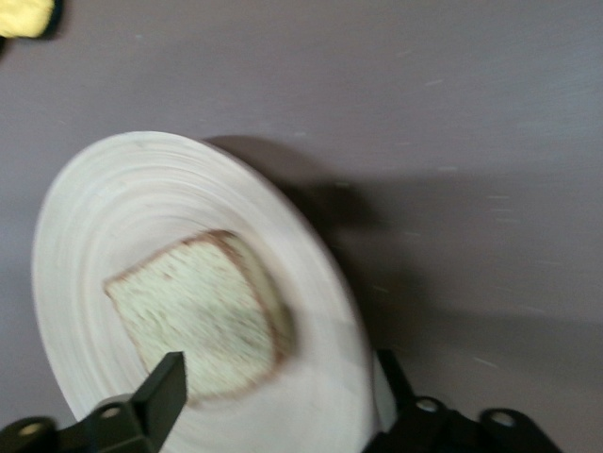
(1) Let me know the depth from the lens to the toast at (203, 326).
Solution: around 261 millimetres
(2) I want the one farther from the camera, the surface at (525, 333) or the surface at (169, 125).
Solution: the surface at (169, 125)
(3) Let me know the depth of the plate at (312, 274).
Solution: around 206 millimetres
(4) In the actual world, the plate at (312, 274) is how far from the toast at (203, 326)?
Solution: around 104 millimetres
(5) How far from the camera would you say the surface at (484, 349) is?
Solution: around 197 millimetres
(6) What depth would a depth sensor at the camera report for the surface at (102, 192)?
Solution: around 269 millimetres
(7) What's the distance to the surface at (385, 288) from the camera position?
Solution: around 216 millimetres
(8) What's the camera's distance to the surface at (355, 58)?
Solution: around 200 millimetres
